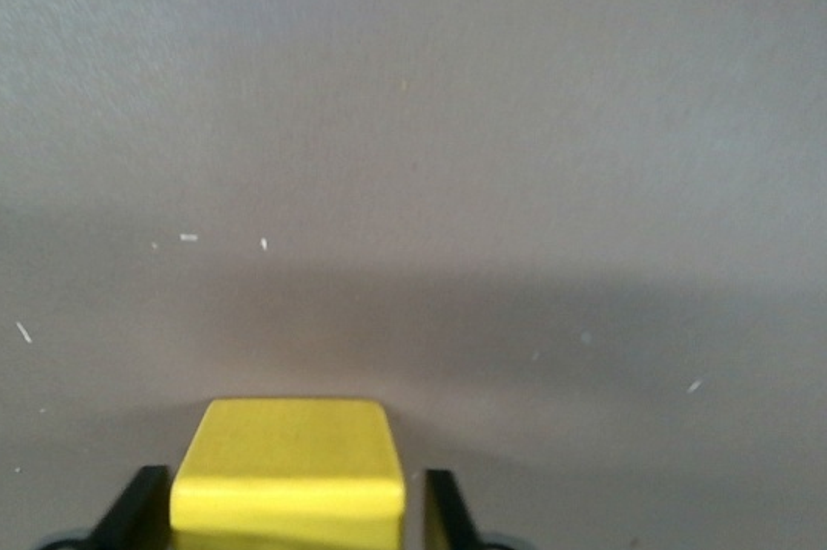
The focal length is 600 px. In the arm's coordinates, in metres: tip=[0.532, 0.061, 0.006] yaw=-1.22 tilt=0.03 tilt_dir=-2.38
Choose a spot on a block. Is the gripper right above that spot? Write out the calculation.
Block: pixel (287, 517)
Spot straight below the gripper: (300, 496)
Error right in the picture ≈ 0.000 m
Error up in the picture ≈ 0.016 m (as if seen from straight overhead; perspective puts the point's pixel below the landing spot)
Picture right, in the arm's axes = (cos(yaw), sin(yaw)) = (cos(-1.22), sin(-1.22)) = (0.344, -0.939)
Picture up, in the arm's axes = (-sin(yaw), cos(yaw)) = (0.939, 0.344)
Move = error right × picture right + error up × picture up = 0.000 × (0.344, -0.939) + 0.016 × (0.939, 0.344) = (0.015, 0.006) m
Target = tip + move = (0.532, 0.061) + (0.015, 0.006) = (0.547, 0.067) m
Length of the move = √(0.015² + 0.006²) = 0.016 m
Lined up (within 0.02 m)? 0.016 < 0.02, so yes
